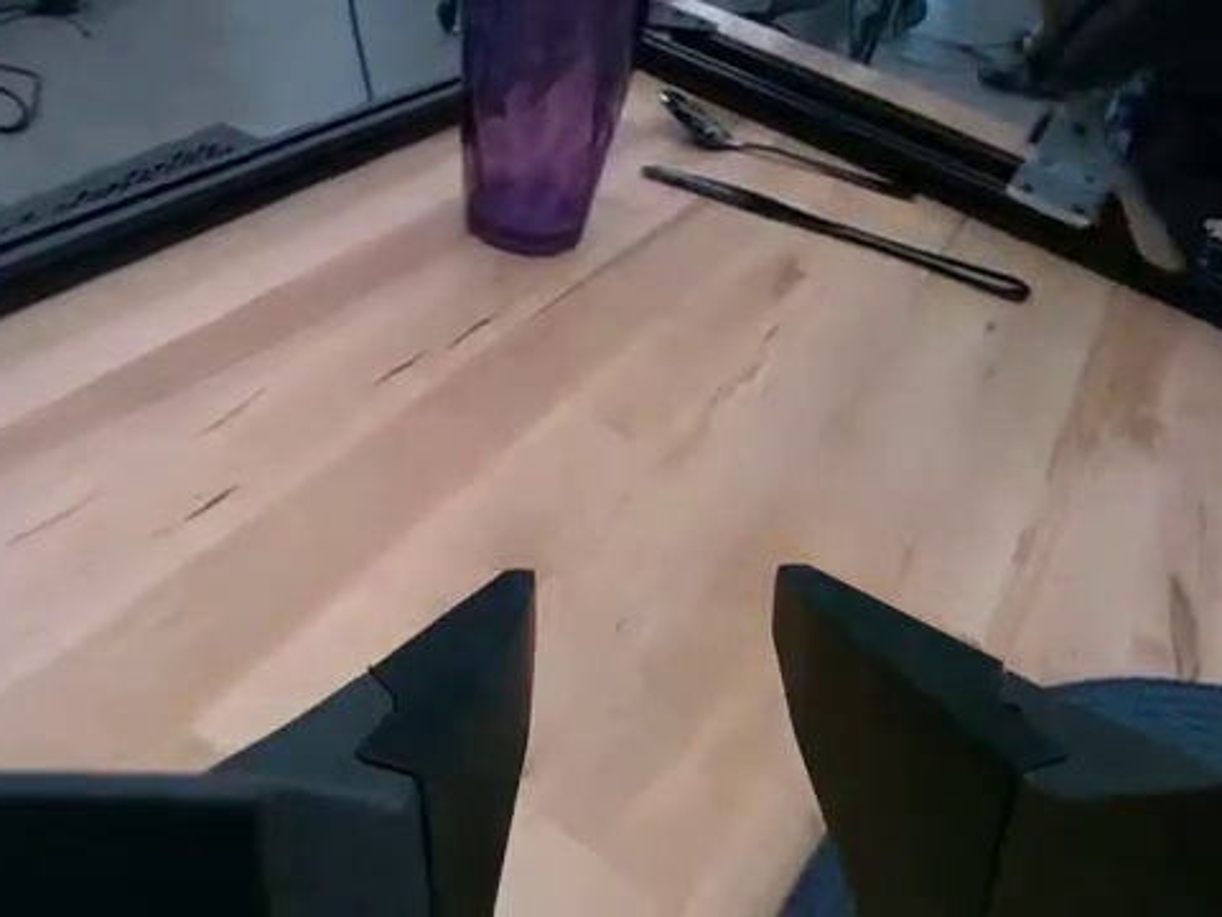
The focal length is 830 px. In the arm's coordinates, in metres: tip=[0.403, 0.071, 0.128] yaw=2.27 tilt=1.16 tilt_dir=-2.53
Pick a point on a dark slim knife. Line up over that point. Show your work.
Dark slim knife: at (843, 230)
Going straight down, the gripper lands: below the image
Offset right in the image ≈ 0.162 m
Offset up in the image ≈ 0.363 m
Image right, in the arm's axes = (cos(yaw), sin(yaw)) = (cos(2.27), sin(2.27)) = (-0.644, 0.765)
Image up, in the arm's axes = (-sin(yaw), cos(yaw)) = (-0.765, -0.644)
Move = offset right · image right + offset up · image up = 0.162 · (-0.644, 0.765) + 0.363 · (-0.765, -0.644) = (-0.382, -0.110) m
Goal = tip + move = (0.403, 0.071) + (-0.382, -0.110) = (0.021, -0.039) m
Length of the move = √((-0.382)² + (-0.110)²) = 0.398 m
Lined up before the move (within 0.02 m)? 0.398 ≥ 0.02, so no
